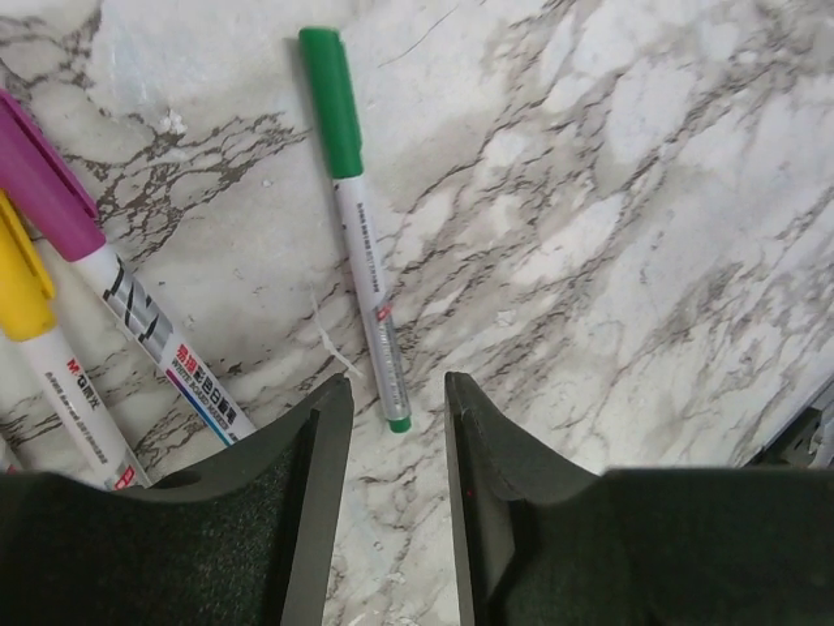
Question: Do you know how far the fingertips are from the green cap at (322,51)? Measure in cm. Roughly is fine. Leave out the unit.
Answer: 10

